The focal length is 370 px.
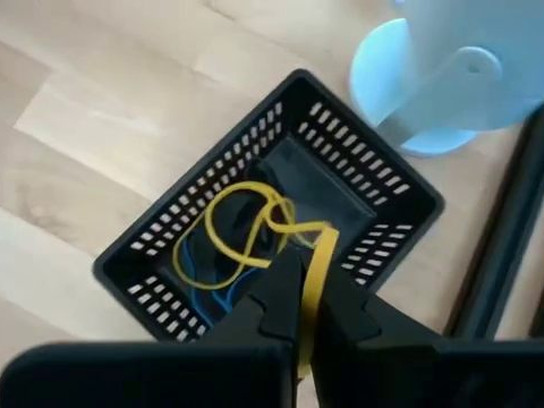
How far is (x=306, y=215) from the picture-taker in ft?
0.81

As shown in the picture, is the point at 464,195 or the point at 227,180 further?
the point at 464,195

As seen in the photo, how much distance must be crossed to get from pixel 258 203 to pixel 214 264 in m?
0.05

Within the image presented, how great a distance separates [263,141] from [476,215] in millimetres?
161

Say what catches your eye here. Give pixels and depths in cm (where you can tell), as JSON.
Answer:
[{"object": "small black basket", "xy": [269, 215], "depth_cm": 21.2}, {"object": "yellow rubber band", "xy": [245, 231]}]

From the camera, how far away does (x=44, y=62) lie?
0.804 ft

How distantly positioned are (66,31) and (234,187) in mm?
167

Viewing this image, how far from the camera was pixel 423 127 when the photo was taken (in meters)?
0.21

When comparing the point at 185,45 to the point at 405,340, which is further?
the point at 185,45

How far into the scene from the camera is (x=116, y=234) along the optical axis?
23.3cm

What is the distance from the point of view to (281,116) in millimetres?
224

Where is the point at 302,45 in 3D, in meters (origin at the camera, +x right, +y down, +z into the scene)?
(0.022, -0.115, 0.267)

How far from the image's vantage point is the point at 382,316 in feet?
0.22

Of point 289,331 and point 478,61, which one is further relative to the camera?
point 478,61

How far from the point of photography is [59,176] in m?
0.23

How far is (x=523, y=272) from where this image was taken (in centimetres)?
26.0

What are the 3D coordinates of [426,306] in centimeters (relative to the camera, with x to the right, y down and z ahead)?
(10.4, 6.9, 24.9)

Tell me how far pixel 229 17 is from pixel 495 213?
0.24m
